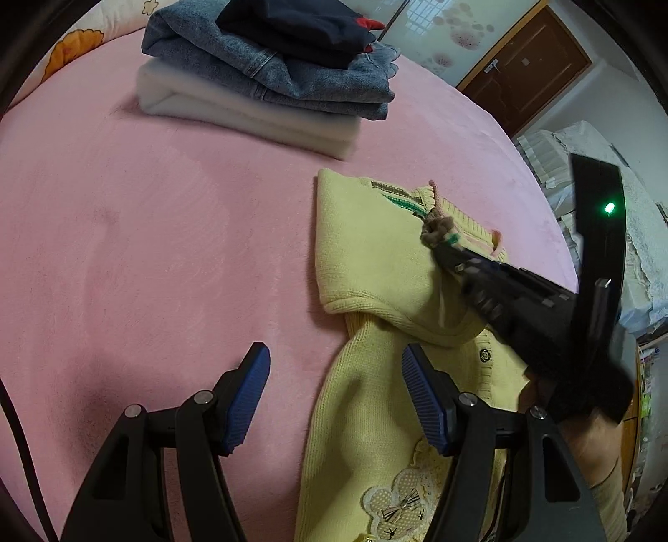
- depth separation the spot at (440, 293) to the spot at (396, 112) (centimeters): 17.7
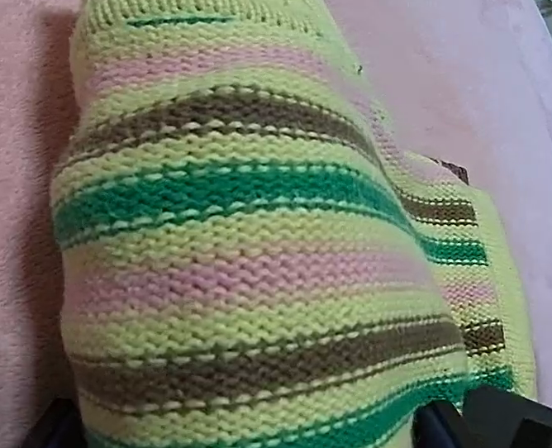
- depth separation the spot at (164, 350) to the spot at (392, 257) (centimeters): 2.5
